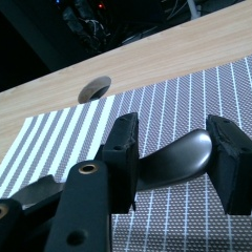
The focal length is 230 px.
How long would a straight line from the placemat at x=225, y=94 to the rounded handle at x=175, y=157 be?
roughly 11.1 cm

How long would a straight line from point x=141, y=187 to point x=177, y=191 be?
roughly 5.5 cm

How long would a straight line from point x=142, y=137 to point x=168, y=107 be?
roughly 3.6 cm

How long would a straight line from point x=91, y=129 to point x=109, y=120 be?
roughly 2.3 cm

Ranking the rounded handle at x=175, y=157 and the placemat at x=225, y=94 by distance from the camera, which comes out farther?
the placemat

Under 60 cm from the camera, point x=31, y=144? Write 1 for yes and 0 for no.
1

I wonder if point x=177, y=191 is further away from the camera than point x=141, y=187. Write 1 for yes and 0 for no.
1

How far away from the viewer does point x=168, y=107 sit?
roughly 20.5 cm

